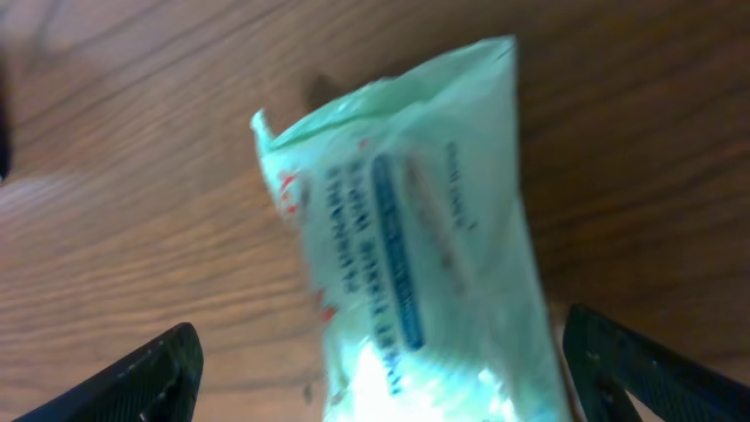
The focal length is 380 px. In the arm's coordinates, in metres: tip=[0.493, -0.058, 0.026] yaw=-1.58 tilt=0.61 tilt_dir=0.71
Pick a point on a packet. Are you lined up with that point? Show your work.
Packet: at (391, 169)
Spot straight below the gripper: (371, 348)
Error right in the image ≈ 0.007 m
Error up in the image ≈ 0.044 m
Image right, in the arm's axes = (cos(yaw), sin(yaw)) = (cos(-1.58), sin(-1.58)) = (-0.009, -1.000)
Image up, in the arm's axes = (-sin(yaw), cos(yaw)) = (1.000, -0.009)
Move = error right · image right + error up · image up = 0.007 · (-0.009, -1.000) + 0.044 · (1.000, -0.009) = (0.044, -0.007) m
Target = tip + move = (0.493, -0.058) + (0.044, -0.007) = (0.537, -0.065) m
Distance to move = √(0.044² + (-0.007)²) = 0.045 m
Lined up (within 0.02 m)? 0.045 ≥ 0.02, so no
